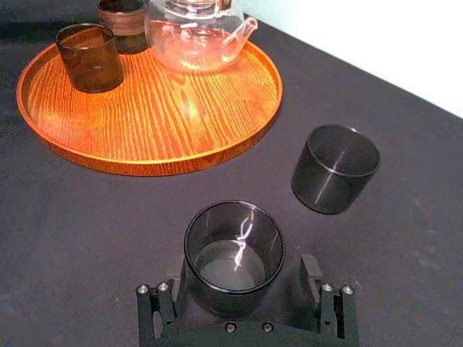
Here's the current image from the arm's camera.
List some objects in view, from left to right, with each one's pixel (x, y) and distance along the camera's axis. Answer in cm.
1. black glass cup: [90, 57], 32.4 cm
2. black glass cup: [126, 18], 38.8 cm
3. round wooden tray: [160, 121], 33.6 cm
4. clear glass teapot: [184, 35], 36.7 cm
5. black glass cup: [234, 251], 23.4 cm
6. black glass cup: [336, 163], 29.9 cm

